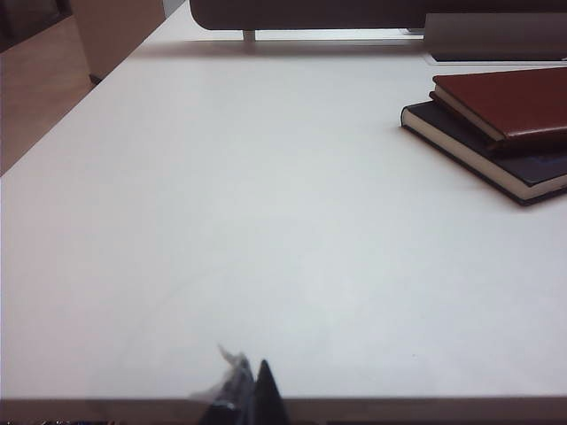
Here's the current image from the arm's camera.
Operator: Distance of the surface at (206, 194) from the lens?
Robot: 36.6 cm.
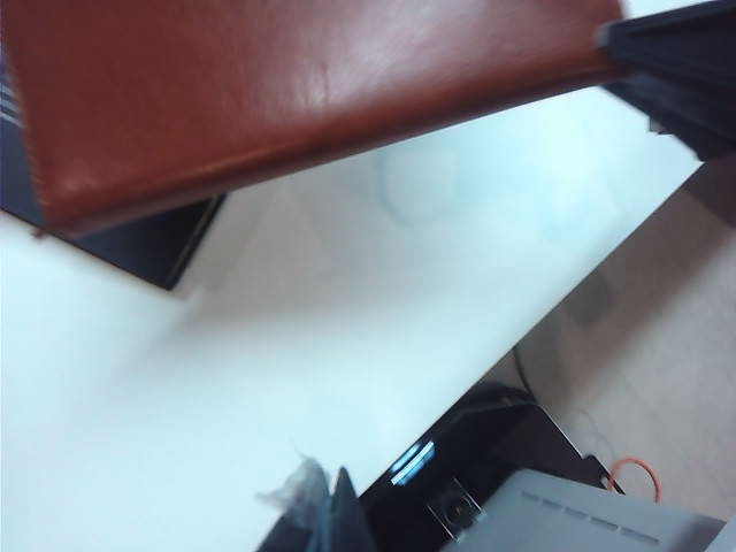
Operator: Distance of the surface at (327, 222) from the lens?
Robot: 33.7 cm.
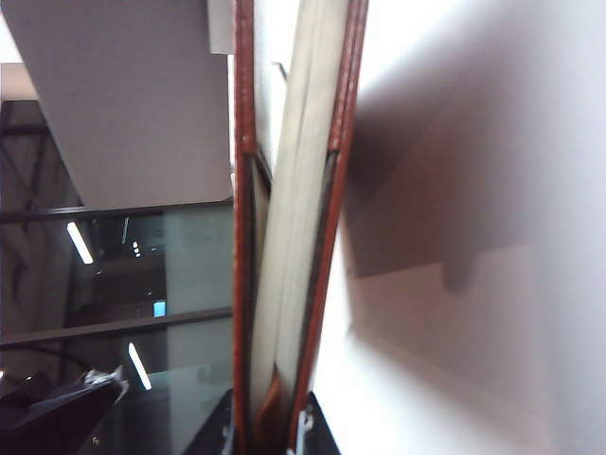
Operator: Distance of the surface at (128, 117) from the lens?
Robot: 78.6 cm.
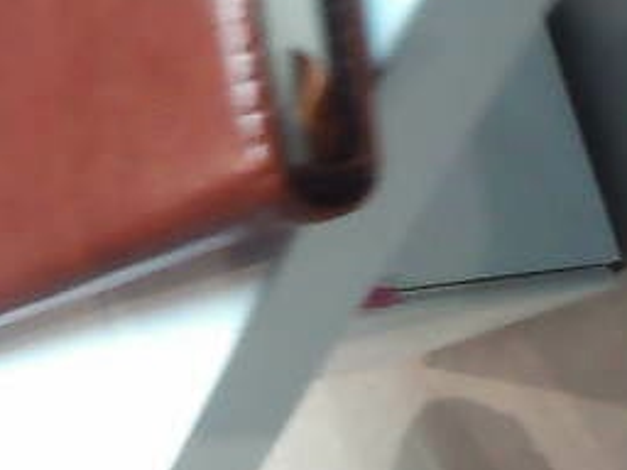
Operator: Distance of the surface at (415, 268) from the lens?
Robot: 96.8 cm.
